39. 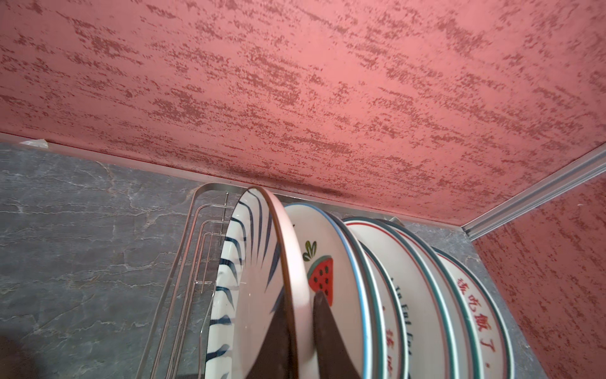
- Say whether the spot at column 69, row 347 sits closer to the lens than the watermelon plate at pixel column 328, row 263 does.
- no
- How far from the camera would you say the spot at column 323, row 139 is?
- 36.0 centimetres
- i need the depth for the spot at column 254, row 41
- 24.9 centimetres
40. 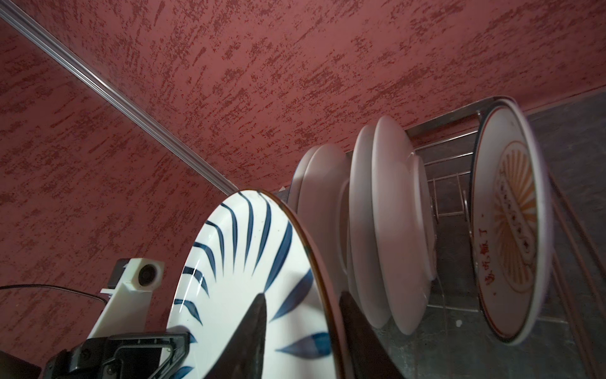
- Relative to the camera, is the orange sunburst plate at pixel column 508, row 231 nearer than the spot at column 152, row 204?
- yes
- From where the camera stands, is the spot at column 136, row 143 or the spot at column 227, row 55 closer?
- the spot at column 227, row 55
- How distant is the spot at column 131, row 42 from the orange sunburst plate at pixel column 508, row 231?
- 71.7 centimetres
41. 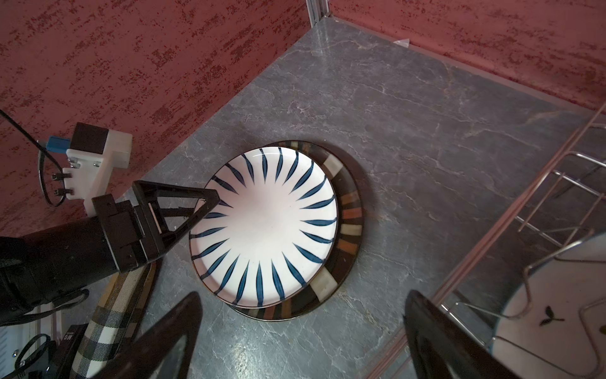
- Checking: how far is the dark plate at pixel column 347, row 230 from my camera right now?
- 25.1 centimetres
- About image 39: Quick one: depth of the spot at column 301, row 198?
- 45.8 centimetres
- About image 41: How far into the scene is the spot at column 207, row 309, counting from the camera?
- 28.1 centimetres
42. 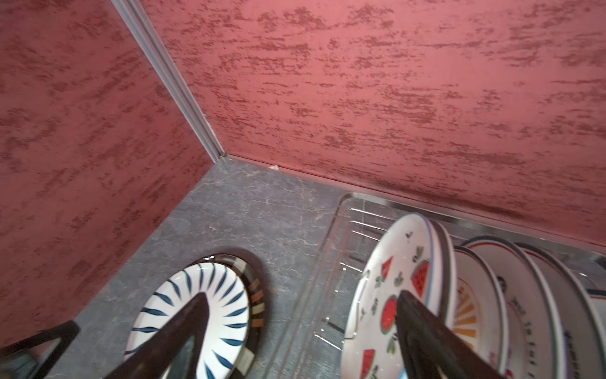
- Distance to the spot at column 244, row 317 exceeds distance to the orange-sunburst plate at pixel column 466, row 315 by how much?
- 14.8 centimetres
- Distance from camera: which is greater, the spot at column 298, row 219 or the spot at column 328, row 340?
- the spot at column 298, row 219
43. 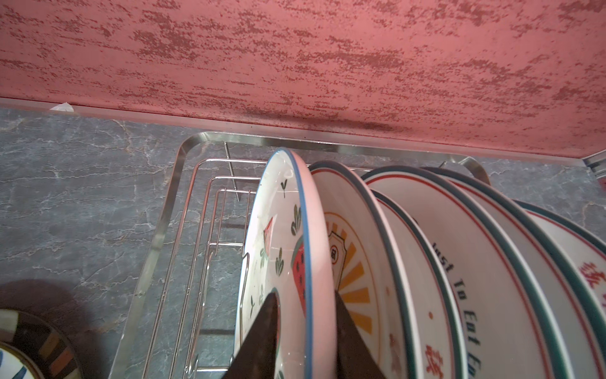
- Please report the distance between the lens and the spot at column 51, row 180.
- 27.8 centimetres
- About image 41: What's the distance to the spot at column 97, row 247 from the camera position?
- 17.9 centimetres
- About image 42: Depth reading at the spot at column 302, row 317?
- 35.3 centimetres
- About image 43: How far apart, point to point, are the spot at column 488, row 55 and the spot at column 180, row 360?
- 46.5 centimetres
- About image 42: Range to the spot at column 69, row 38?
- 38.8 centimetres
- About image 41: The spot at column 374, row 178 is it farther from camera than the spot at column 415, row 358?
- yes
